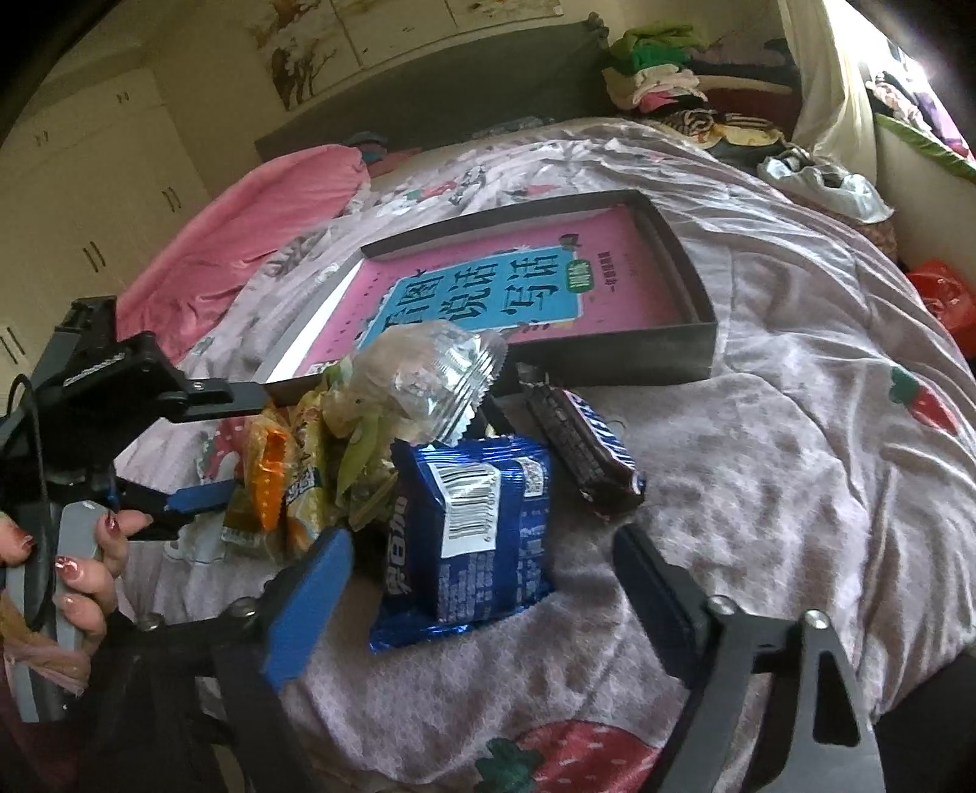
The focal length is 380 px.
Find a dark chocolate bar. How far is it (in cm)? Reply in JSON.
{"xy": [579, 451], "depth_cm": 13.7}
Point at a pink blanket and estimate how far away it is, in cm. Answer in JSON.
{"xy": [244, 226], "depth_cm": 63.9}
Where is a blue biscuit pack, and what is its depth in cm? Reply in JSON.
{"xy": [476, 537], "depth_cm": 11.0}
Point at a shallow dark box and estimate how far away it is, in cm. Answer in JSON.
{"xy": [689, 287], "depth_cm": 18.1}
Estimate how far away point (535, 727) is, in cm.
9.8
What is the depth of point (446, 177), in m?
0.631
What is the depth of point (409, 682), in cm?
11.6
